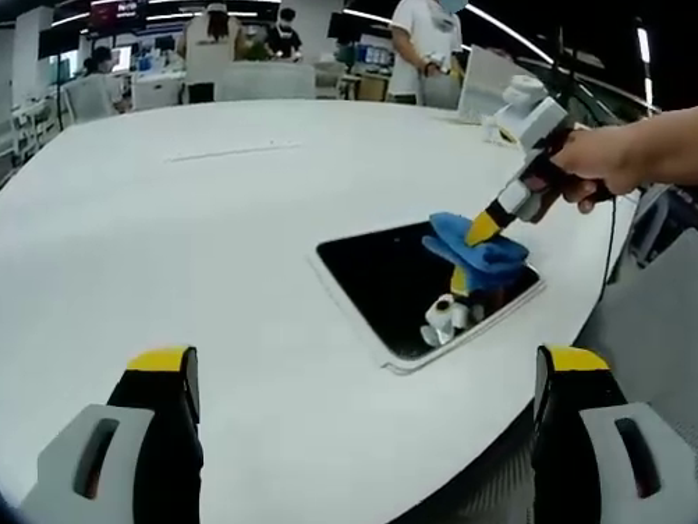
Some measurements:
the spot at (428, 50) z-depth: 130.7 centimetres
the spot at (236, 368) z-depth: 19.7 centimetres
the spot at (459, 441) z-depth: 16.8 centimetres
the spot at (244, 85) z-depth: 98.3 centimetres
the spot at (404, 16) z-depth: 122.6 centimetres
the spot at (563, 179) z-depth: 24.7 centimetres
